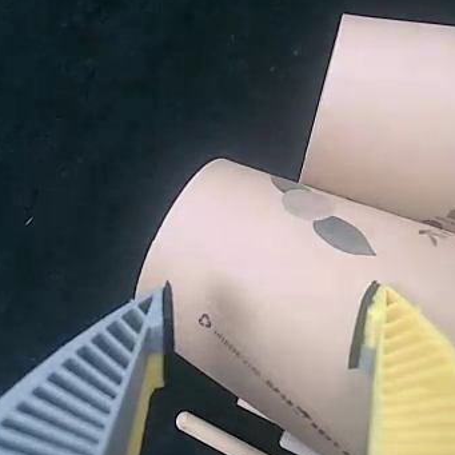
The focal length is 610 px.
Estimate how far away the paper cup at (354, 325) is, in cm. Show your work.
Real span ≈ 5.9 cm
Endpoints: (318, 451), (388, 213)
Apparent span = √((388 - 318)² + (451 - 213)²) = 248 px
Distance from the camera = focal length × real span / apparent span = 610 × 5.9 / 248 = 14.5 cm
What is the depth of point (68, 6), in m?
0.21
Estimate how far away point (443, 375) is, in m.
0.10
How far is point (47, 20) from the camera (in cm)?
21.3
